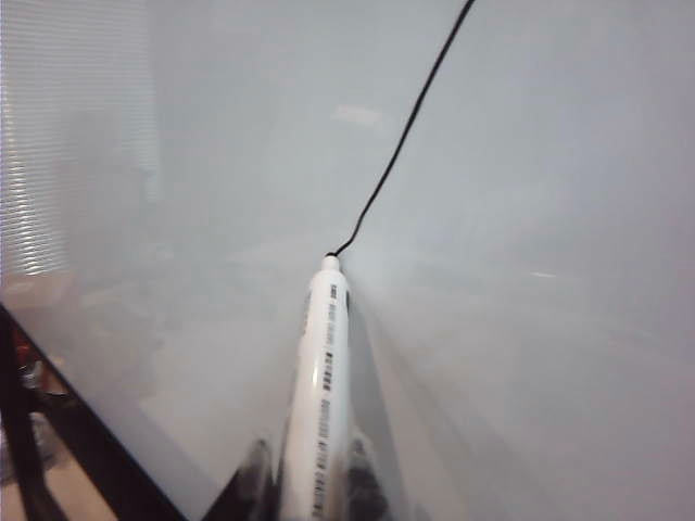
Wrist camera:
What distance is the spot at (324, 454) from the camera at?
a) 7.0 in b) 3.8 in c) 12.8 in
b
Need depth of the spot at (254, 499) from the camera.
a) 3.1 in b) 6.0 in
a
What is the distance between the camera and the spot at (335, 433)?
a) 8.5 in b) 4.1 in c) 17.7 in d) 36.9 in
b
